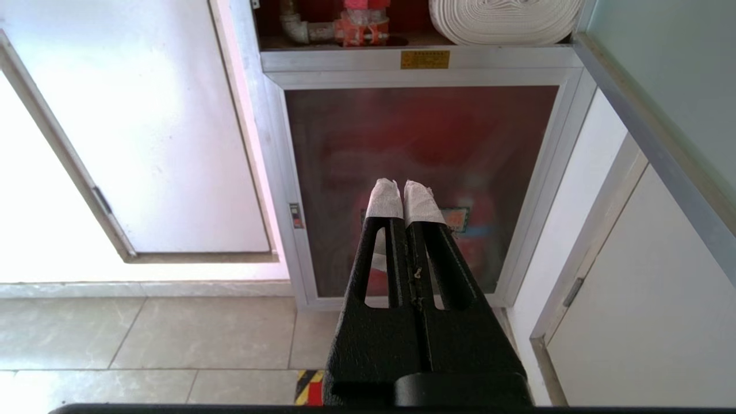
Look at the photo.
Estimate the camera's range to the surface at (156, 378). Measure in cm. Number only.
120.7
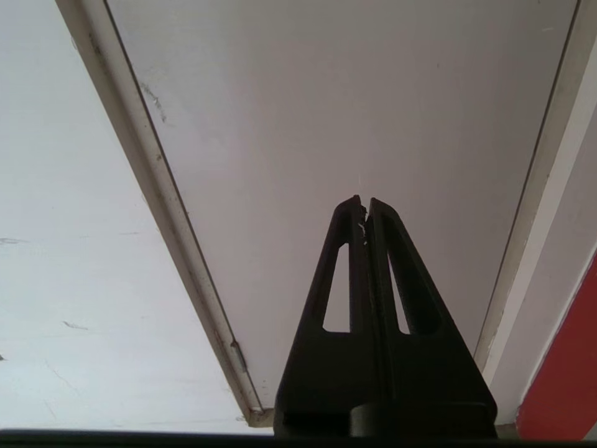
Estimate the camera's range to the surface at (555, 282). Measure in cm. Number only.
64.8
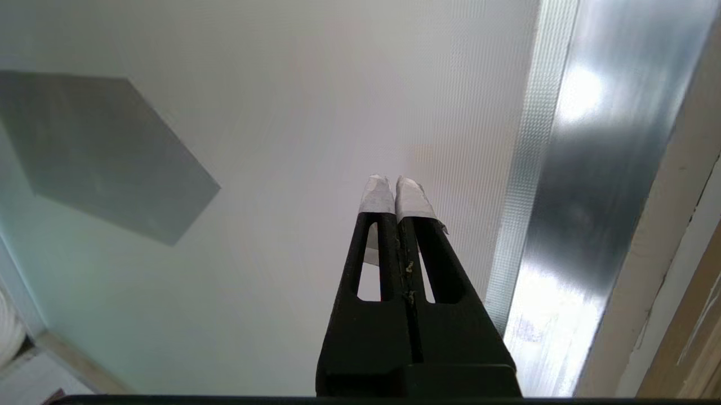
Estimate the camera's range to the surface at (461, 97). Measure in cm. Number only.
15.9
